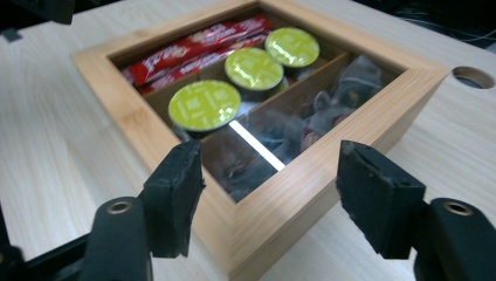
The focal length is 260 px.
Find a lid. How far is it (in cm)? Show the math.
Pixel: (205, 102)
Edge pixels: (169, 105), (239, 105)
Apparent span = 239 − 169 = 70 px
True span ≈ 5.2 cm
Depth = focal length × true span ÷ apparent span = 260 × 5.2 ÷ 70 = 19.3 cm
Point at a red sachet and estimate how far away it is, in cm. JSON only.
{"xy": [225, 33], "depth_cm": 25.5}
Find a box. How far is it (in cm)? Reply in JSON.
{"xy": [248, 231], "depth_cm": 12.2}
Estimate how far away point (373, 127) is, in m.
0.17
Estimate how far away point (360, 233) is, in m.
0.21
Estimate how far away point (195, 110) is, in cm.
18.3
